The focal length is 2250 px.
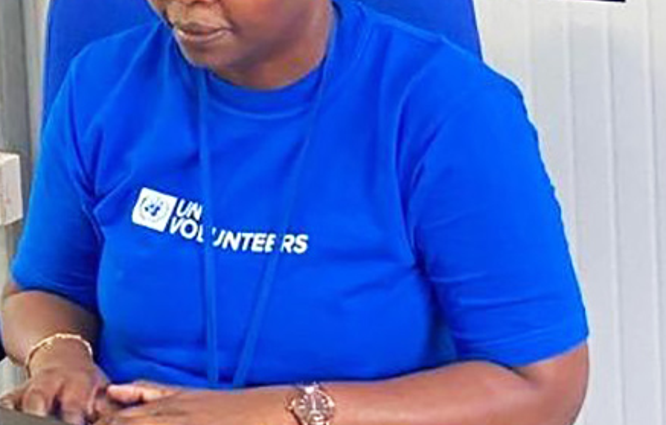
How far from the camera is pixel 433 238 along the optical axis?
1947 millimetres

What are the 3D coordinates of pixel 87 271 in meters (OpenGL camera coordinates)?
(-0.23, -0.06, -2.15)

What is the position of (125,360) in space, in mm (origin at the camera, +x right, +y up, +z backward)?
(-192, -137, -2086)

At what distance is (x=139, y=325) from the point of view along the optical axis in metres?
2.05

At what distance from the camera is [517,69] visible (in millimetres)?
2519

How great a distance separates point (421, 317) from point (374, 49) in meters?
0.24

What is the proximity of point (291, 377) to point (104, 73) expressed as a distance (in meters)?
0.35

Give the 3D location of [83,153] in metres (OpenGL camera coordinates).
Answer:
(-0.23, 0.06, -2.09)

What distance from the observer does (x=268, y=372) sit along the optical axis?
78.5 inches

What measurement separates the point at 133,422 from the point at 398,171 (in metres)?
0.35

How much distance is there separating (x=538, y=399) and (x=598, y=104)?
617 millimetres

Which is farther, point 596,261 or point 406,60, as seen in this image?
point 596,261

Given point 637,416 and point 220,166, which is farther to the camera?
point 637,416

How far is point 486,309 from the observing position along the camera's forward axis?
193cm

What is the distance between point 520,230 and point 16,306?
51cm

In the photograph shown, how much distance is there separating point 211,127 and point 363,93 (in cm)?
14

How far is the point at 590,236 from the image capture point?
252 cm

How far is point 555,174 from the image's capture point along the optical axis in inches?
99.6

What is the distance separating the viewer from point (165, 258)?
79.3 inches

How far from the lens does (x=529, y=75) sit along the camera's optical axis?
251 cm

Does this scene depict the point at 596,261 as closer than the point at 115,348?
No
